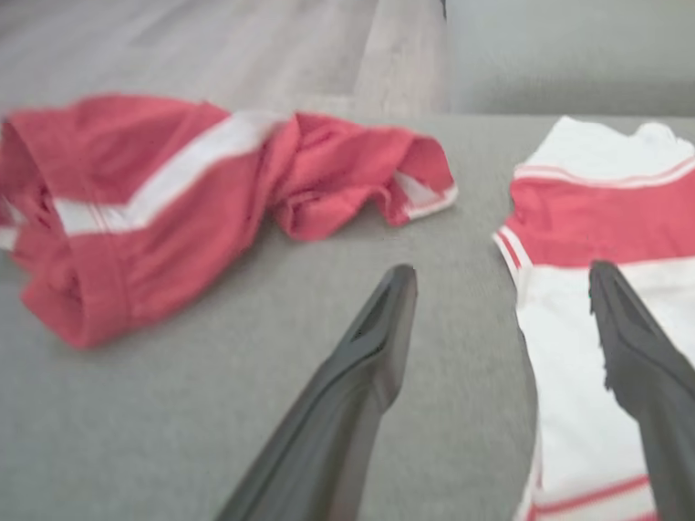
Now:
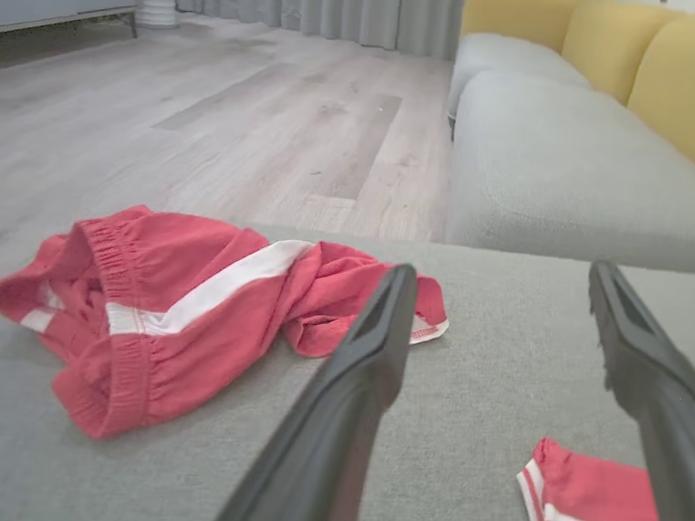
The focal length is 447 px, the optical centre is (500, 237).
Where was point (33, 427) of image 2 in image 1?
[19, 346]
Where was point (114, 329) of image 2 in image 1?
[71, 229]
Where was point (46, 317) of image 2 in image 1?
[12, 232]
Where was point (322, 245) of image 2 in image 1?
[299, 116]
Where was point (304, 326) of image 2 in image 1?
[293, 207]
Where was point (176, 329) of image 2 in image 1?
[142, 222]
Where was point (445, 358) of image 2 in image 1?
[459, 226]
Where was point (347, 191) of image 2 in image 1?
[340, 87]
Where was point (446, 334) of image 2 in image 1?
[456, 202]
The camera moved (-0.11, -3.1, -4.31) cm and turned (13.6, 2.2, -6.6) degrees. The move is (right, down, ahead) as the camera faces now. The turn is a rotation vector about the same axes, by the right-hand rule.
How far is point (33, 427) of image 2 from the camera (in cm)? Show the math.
In image 1: (19, 346)
Lens distortion: too large to triangulate
Estimated depth ≈ 23.0 cm
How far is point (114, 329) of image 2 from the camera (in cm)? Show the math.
In image 1: (71, 229)
Lens distortion: too large to triangulate
Estimated depth ≈ 23.4 cm
